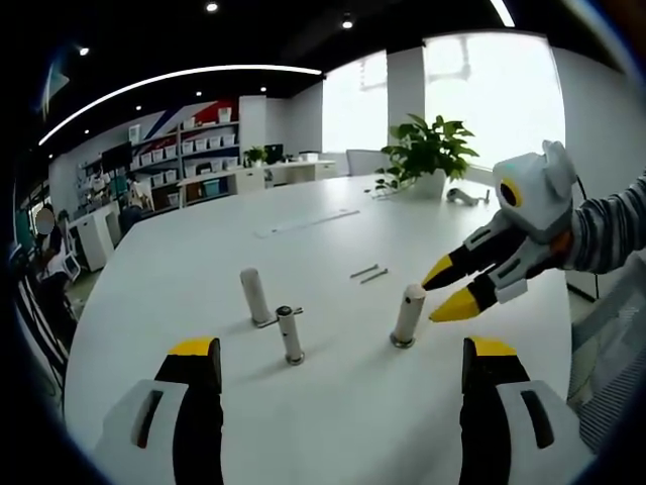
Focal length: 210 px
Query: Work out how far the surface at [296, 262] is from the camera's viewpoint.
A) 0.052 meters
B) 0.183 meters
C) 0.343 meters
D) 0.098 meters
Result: C
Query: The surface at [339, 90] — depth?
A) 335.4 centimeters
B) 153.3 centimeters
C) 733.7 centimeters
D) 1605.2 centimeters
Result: A
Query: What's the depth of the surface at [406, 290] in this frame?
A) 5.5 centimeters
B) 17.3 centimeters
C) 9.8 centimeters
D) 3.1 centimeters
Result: B
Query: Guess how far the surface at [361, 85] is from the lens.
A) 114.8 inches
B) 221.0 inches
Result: A
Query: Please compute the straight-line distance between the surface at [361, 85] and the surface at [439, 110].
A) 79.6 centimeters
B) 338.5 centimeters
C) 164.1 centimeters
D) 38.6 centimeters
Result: C
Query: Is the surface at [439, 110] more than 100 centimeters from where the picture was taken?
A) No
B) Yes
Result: B
